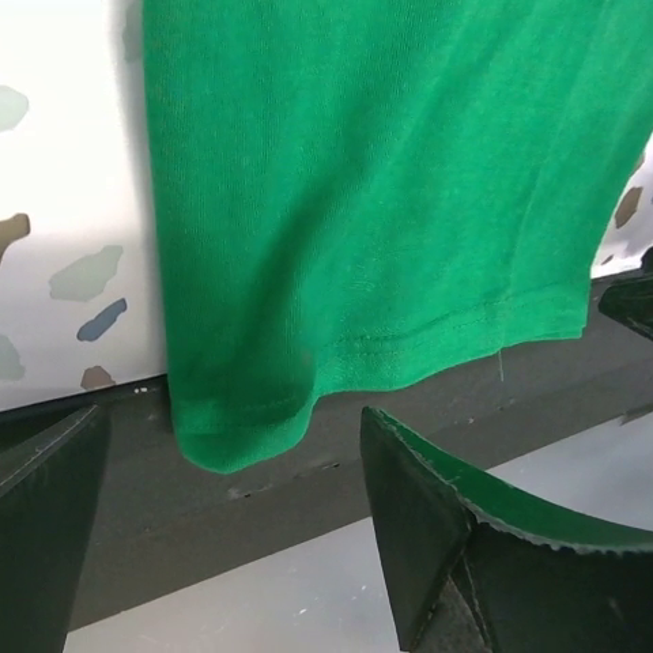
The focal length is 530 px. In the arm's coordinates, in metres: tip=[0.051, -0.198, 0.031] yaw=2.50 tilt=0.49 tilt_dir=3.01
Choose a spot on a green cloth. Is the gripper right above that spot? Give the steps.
Green cloth: at (391, 177)
Where the gripper would land: (217, 393)
Gap right in the image ≈ 0.059 m
Gap up in the image ≈ 0.055 m
Image right, in the arm's axes = (cos(yaw), sin(yaw)) = (cos(2.50), sin(2.50)) = (-0.801, 0.598)
Image up, in the arm's axes = (-sin(yaw), cos(yaw)) = (-0.598, -0.801)
Move = gap right × image right + gap up × image up = 0.059 × (-0.801, 0.598) + 0.055 × (-0.598, -0.801) = (-0.080, -0.009) m
Goal = tip + move = (0.051, -0.198) + (-0.080, -0.009) = (-0.029, -0.207) m
Distance to move = √((-0.080)² + (-0.009)²) = 0.081 m
Lined up (within 0.02 m)? 0.081 ≥ 0.02, so no
